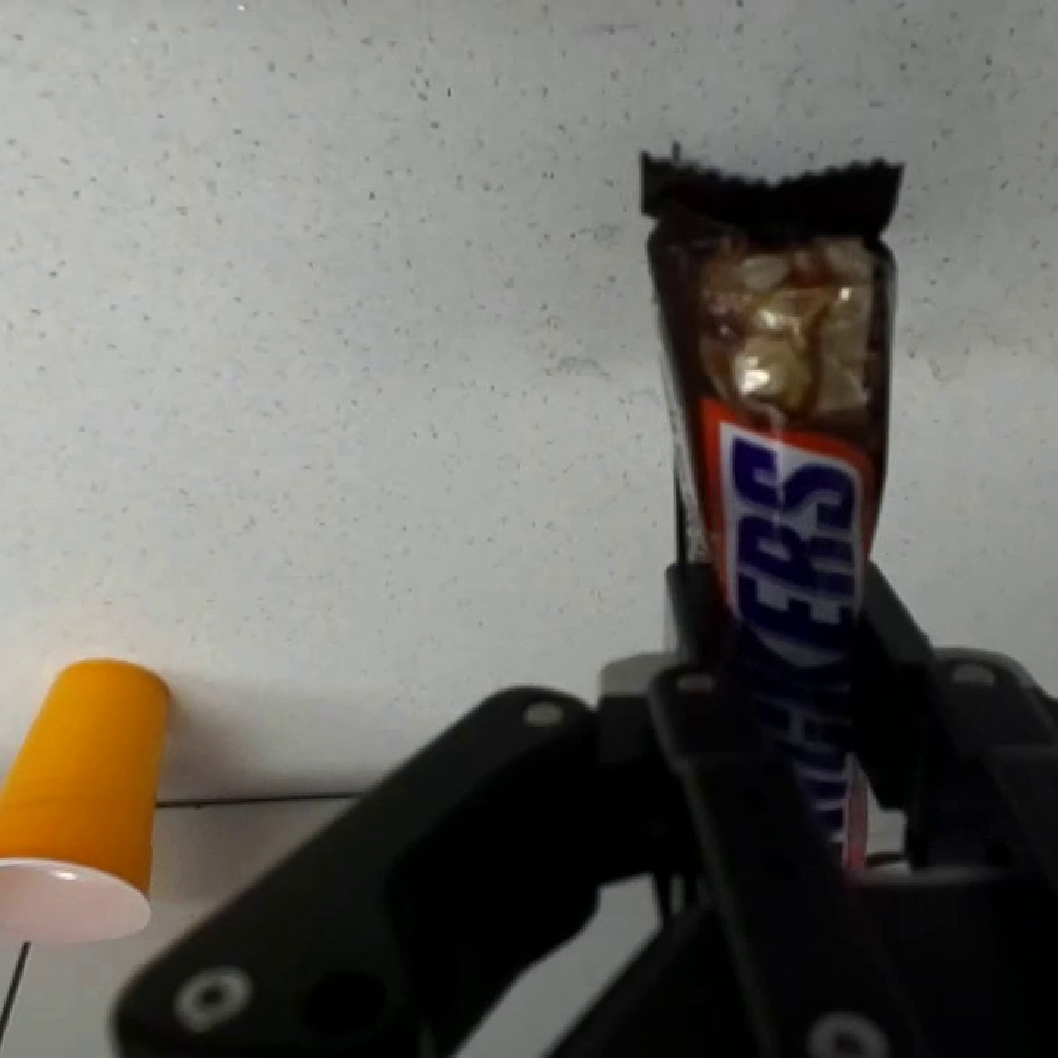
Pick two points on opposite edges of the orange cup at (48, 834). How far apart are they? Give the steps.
Real size ≈ 13.2 cm
Edge pixels: (39, 943), (64, 669)
Size in pixels = sqrt((64 - 39)^2 + (943 - 669)^2) = 275 px
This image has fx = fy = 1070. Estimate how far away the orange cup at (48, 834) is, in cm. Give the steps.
Depth = focal length * real size / size in pixels = 1070 * 13.2 / 275 = 51.4 cm
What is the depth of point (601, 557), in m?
0.512
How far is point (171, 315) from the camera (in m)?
0.399
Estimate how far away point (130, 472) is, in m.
0.457
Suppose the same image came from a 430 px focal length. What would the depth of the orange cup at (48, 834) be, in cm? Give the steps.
Depth = focal length * real size / size in pixels = 430 * 13.2 / 275 = 20.6 cm
